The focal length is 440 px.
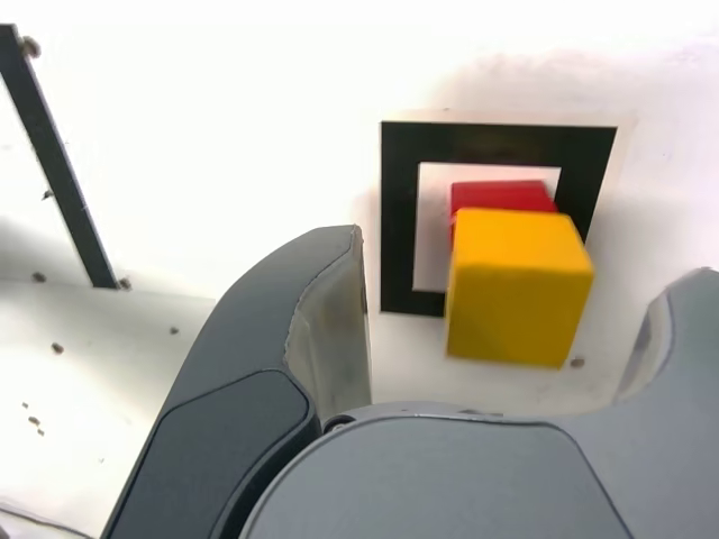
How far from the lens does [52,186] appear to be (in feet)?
0.81

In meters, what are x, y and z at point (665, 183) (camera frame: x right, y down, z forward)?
(0.132, -0.037, 0.185)

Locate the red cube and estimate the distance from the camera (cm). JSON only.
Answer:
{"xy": [502, 195], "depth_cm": 18.7}

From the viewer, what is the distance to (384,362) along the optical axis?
27.0 centimetres

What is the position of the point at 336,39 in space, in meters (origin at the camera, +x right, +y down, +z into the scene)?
(-0.008, -0.095, 0.180)

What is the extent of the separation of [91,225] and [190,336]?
0.298 feet

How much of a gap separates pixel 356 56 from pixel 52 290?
255 millimetres

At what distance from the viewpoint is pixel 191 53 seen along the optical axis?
0.635ft

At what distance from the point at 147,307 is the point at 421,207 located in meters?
0.19

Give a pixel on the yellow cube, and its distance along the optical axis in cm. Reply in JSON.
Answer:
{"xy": [516, 285], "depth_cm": 13.6}

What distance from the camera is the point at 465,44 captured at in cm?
17.2

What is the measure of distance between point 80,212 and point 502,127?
0.23 m

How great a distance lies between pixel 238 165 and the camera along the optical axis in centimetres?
21.8

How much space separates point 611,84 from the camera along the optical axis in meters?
0.17

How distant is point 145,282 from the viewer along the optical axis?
0.27 m

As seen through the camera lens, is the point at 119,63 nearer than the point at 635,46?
No

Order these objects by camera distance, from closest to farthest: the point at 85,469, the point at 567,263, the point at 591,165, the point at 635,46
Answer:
1. the point at 567,263
2. the point at 635,46
3. the point at 591,165
4. the point at 85,469

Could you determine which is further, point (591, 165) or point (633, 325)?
point (633, 325)

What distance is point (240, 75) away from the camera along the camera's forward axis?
195mm
